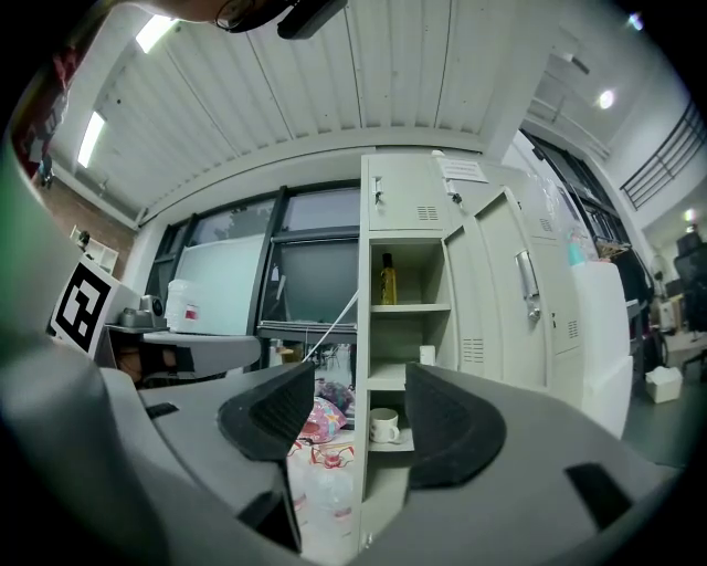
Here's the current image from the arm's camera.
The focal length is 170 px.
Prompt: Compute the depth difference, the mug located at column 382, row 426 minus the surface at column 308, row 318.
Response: -912 mm.

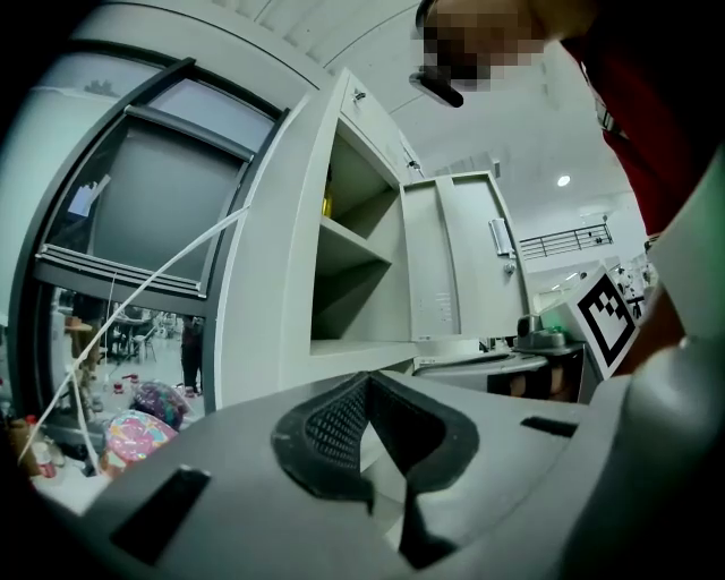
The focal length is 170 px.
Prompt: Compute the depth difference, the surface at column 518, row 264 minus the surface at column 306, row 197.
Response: 118 mm.

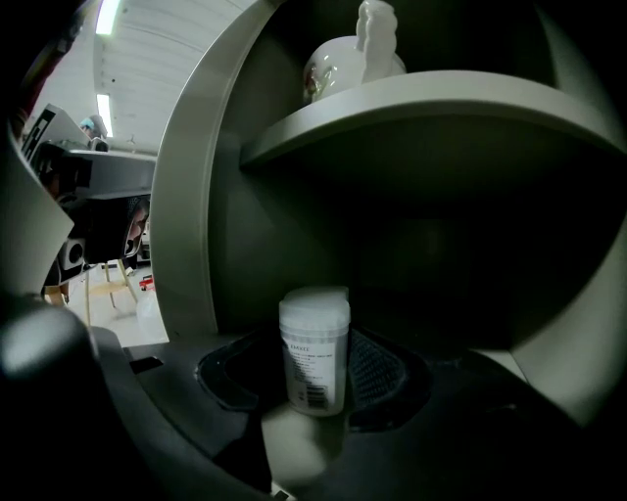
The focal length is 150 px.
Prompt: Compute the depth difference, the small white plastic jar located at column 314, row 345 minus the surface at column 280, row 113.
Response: -38 mm.

